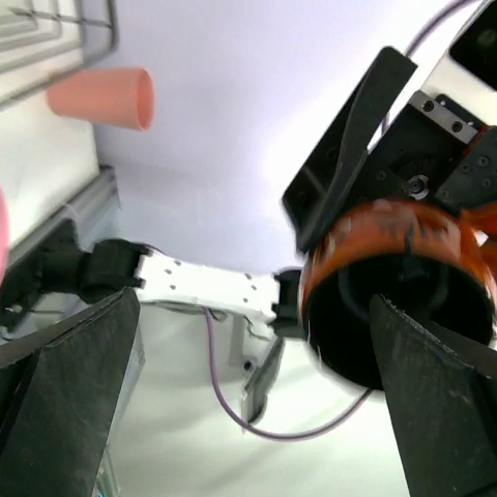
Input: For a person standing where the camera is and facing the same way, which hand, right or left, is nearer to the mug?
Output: right
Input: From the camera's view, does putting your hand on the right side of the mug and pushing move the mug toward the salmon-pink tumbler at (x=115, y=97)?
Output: yes
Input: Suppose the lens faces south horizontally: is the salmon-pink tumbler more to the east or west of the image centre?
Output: east
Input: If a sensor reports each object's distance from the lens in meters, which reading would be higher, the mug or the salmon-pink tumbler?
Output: the salmon-pink tumbler
